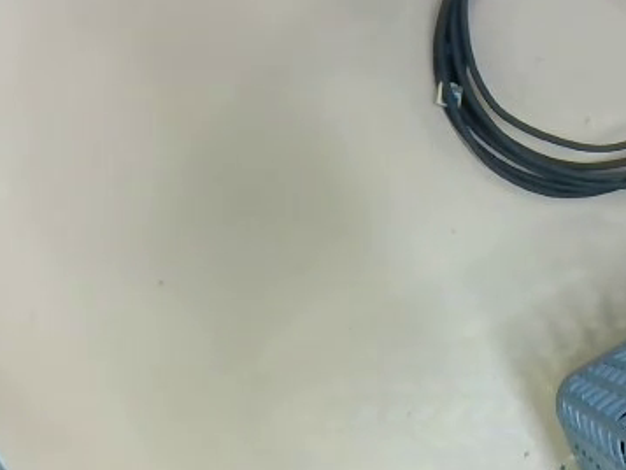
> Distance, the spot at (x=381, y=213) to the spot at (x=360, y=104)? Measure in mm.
59
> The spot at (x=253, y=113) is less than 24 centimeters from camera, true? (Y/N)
N
